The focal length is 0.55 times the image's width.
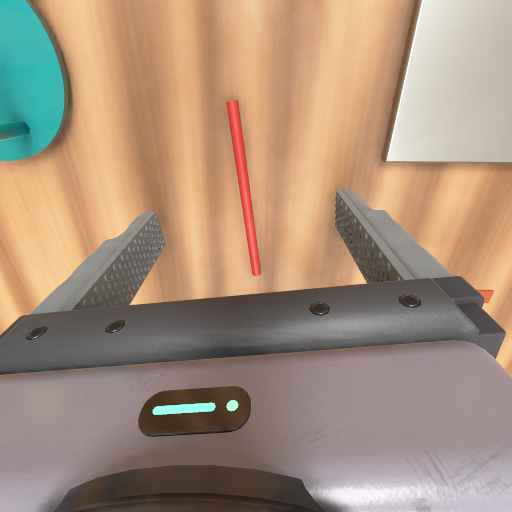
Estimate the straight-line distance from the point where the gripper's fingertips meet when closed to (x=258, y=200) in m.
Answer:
0.024

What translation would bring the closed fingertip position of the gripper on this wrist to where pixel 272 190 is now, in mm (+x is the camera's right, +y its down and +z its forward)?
(17, -21, 14)

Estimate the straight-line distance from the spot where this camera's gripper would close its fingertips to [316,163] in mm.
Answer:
58

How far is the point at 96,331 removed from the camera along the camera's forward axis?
0.072 m

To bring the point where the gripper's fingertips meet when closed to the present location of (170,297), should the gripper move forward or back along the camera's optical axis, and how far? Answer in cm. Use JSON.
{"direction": "forward", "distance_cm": 6.0}

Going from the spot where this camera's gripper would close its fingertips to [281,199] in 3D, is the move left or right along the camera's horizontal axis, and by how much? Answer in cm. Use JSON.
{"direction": "right", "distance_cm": 2.3}

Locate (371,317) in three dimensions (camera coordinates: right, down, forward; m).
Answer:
(0.026, 0.014, 0.065)

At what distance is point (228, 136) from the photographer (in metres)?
0.181

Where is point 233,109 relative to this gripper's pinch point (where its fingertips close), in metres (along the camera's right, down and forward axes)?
(-0.007, -0.061, -0.017)

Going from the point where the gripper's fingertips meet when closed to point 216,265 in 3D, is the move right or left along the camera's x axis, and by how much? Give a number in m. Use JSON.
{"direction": "left", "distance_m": 0.025}

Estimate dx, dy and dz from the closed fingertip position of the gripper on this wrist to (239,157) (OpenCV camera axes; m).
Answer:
(-0.004, -0.038, -0.004)

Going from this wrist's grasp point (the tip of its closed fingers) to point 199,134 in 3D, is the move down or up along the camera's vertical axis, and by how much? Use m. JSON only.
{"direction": "up", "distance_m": 0.052}

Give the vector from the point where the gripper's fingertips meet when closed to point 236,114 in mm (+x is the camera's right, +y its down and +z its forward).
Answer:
(-5, -59, -15)

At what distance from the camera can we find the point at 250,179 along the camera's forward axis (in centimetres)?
19.4

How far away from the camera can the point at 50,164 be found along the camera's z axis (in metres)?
0.190

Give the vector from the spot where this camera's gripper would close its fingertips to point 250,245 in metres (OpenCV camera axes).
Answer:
(0.002, 0.016, 0.028)

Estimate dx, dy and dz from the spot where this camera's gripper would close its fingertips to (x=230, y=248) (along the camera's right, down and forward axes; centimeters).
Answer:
(-1.3, 1.8, 3.7)

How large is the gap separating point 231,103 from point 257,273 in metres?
0.117
